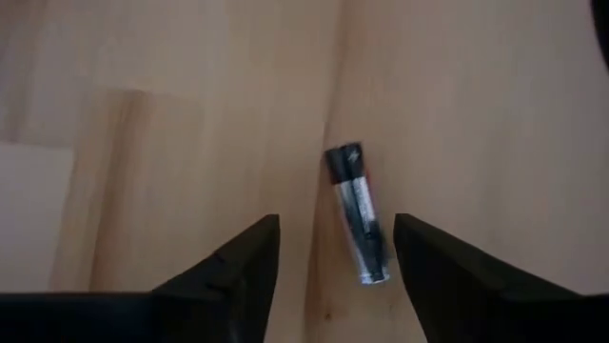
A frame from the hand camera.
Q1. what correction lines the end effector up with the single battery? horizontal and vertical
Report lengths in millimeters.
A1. 11 millimeters to the right; 0 millimeters up.

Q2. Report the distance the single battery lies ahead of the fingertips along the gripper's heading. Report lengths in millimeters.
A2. 12 millimeters.

